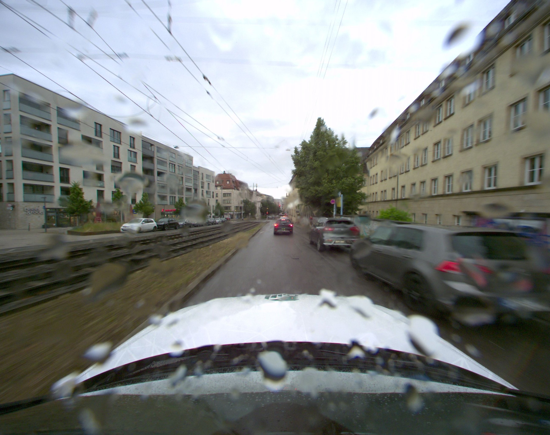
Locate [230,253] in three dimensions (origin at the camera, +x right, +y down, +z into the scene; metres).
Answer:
(-1.86, 1.42, 8.00)

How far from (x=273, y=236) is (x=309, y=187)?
33.1 feet

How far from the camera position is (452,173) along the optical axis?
2013cm

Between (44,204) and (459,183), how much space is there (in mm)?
50461

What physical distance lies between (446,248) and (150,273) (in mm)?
5852

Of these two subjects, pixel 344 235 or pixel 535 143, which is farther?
pixel 535 143

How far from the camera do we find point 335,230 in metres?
8.88

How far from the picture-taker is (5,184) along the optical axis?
26.5m

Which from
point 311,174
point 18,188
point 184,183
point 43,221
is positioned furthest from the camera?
point 184,183

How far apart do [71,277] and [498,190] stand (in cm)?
2358

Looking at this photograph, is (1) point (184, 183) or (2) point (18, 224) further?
(1) point (184, 183)

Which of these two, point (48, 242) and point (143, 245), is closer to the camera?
point (143, 245)

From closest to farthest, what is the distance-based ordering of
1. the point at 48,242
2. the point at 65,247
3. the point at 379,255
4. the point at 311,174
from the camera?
the point at 379,255 < the point at 65,247 < the point at 48,242 < the point at 311,174

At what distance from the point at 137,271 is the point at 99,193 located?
43.6 metres

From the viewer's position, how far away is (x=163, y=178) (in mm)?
51815

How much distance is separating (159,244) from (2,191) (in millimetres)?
34291

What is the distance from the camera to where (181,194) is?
59015mm

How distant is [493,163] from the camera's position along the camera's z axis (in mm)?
15508

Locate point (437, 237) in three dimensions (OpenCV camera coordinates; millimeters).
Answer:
(2474, 324, 3216)

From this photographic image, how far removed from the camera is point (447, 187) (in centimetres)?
2100

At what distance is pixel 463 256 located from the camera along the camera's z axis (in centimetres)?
282

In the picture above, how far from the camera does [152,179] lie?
48.4 meters

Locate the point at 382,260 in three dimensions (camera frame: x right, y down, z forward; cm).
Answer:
(221, 94, 440)
